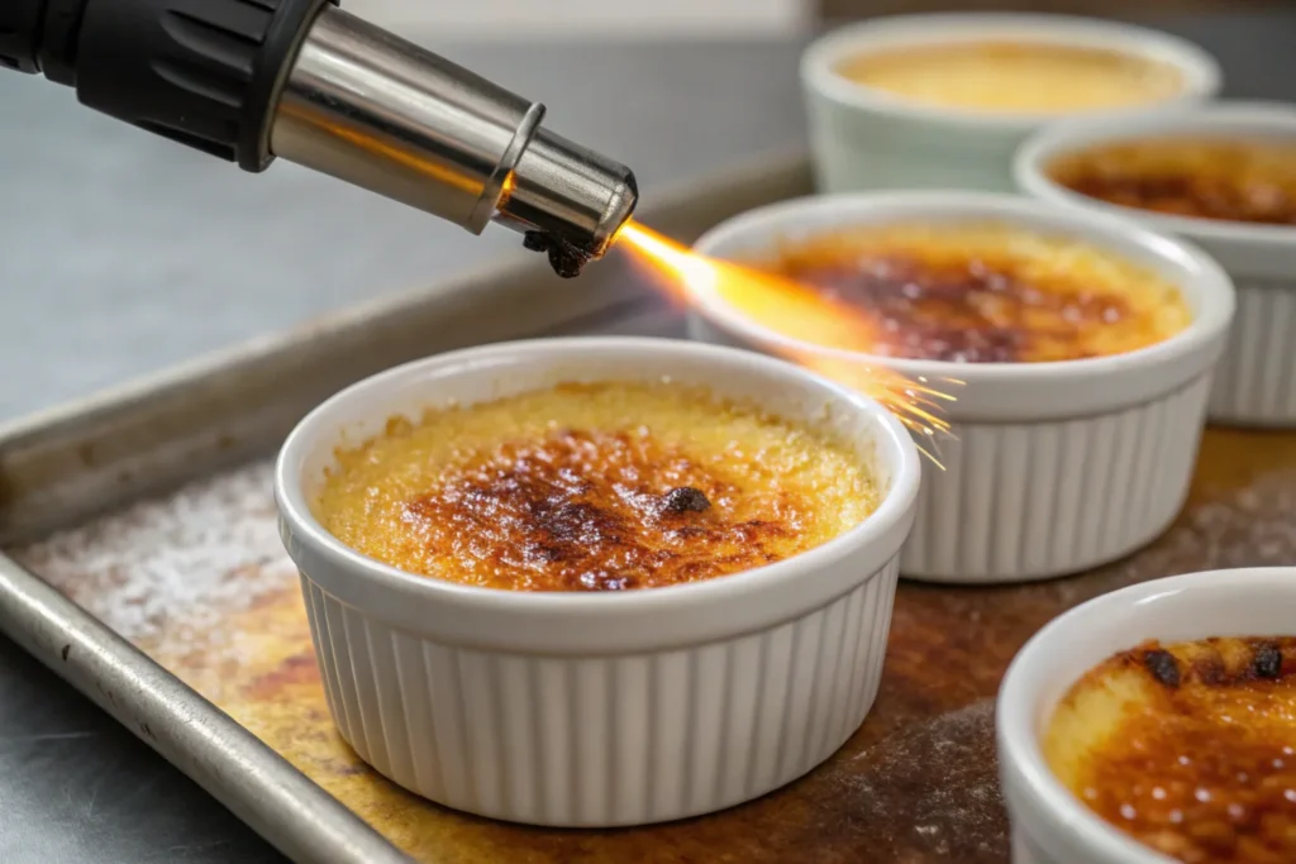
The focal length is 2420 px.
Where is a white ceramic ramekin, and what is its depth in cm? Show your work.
Pixel: (601, 654)
Edges: (311, 624), (886, 617)
Apparent size = √((886 − 311)² + (624 − 617)²) = 575 px
True size ≈ 7.7 cm
Distance from the camera = focal length × true size / apparent size = 2420 × 7.7 / 575 = 32.4 cm
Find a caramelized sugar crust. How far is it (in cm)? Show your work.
Pixel: (592, 488)
Edges: (320, 496), (872, 485)
Apparent size = √((872 − 320)² + (496 − 485)²) = 552 px
True size ≈ 8.2 cm
Distance from the camera = focal length × true size / apparent size = 2420 × 8.2 / 552 = 35.9 cm
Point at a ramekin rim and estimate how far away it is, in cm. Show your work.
Pixel: (596, 600)
Edges: (275, 496), (918, 486)
Apparent size = √((918 − 275)² + (496 − 486)²) = 643 px
True size ≈ 8.7 cm
Distance from the camera = focal length × true size / apparent size = 2420 × 8.7 / 643 = 32.7 cm
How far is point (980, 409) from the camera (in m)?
0.38
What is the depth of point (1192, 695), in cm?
31.4
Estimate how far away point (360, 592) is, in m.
0.32
